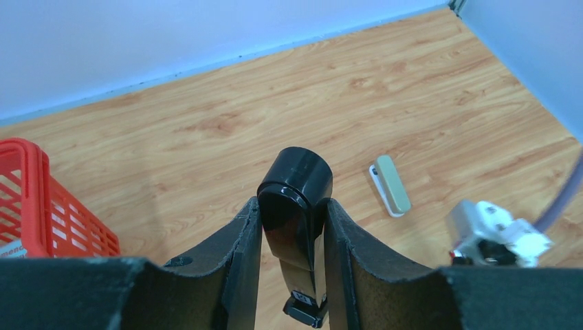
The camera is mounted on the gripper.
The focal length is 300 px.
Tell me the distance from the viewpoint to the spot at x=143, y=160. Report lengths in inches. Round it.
Approx. 22 in.
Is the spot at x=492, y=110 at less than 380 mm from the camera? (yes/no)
No.
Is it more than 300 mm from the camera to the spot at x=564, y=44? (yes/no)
Yes.
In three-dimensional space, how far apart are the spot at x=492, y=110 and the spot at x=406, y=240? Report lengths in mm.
Approx. 373 mm.
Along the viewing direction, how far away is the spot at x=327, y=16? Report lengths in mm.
Approx. 698 mm.
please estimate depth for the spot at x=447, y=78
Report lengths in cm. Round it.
Approx. 68 cm.
